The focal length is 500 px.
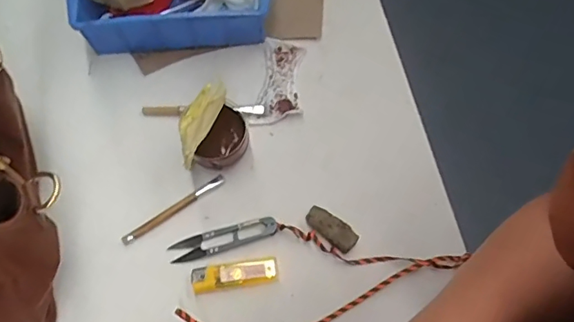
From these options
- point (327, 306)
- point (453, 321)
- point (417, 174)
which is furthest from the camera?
point (417, 174)

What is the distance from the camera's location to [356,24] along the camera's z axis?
558 mm

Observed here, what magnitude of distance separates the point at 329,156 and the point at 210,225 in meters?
0.139

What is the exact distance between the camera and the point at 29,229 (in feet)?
1.139

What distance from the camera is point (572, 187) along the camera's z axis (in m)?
0.314

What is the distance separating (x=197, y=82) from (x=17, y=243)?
0.244 metres

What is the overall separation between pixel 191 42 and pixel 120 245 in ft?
0.720

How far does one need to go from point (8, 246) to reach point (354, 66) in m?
0.368

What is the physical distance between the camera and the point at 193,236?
0.480m

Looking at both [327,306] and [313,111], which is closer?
[327,306]

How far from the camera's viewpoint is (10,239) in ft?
1.128

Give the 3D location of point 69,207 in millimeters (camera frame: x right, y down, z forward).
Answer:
(-209, 44, 482)

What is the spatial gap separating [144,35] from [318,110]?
0.195 m

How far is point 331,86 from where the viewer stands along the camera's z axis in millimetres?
532

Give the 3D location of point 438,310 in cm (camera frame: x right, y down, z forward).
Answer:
(9.2, 9.1, 30.5)

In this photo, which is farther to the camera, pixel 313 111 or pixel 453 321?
pixel 313 111

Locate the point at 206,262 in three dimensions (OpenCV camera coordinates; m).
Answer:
(-0.075, 0.095, 0.467)

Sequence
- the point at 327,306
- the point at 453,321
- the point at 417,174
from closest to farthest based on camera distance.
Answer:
the point at 453,321, the point at 327,306, the point at 417,174

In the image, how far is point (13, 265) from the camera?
368 millimetres

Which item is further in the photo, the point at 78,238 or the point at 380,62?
the point at 380,62

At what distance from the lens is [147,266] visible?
469 millimetres

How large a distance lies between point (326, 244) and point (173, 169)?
0.170 metres

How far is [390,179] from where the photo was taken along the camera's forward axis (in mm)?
509
